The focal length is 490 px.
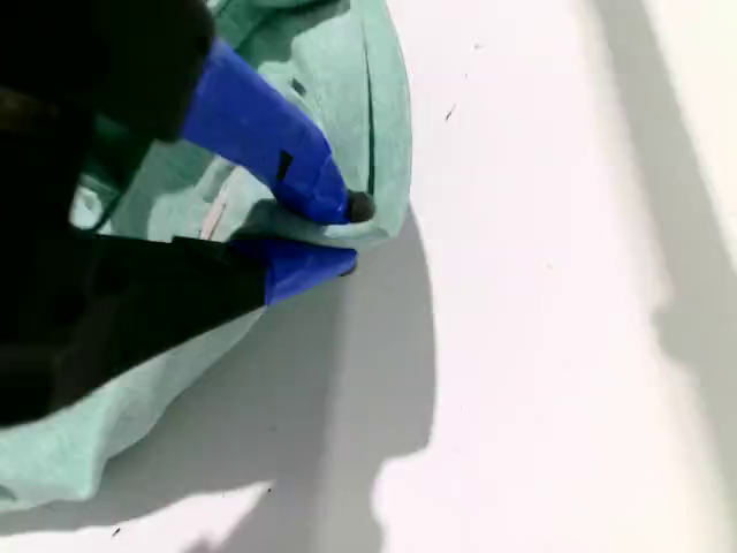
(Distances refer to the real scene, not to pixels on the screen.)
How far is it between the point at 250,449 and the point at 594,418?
0.097 meters

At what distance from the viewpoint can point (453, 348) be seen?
0.483 feet

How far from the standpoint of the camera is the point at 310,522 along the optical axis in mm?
136

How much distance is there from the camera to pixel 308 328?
161 mm

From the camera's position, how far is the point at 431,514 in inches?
5.10

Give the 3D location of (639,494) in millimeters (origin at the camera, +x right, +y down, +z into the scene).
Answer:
(58, 60, 120)

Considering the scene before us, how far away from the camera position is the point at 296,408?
0.150 m

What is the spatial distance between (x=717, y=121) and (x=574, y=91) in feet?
0.152

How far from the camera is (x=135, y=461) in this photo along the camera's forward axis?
154 millimetres

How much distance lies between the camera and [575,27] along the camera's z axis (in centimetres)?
19.3

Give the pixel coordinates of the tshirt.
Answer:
(387, 93)

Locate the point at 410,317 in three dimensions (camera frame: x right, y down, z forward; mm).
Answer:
(5, 18, 155)

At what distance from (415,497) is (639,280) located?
3.56 inches

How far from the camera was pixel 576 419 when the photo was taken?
0.131 meters

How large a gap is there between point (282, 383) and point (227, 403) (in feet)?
0.061
